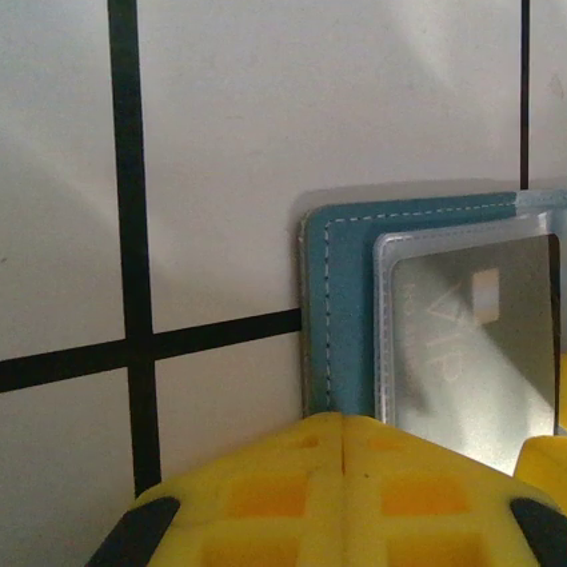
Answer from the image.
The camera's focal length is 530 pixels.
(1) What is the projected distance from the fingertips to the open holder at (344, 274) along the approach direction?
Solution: Still 11 mm.
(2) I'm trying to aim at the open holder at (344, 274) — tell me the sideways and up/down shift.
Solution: Slide 1 mm to the right and 28 mm up.
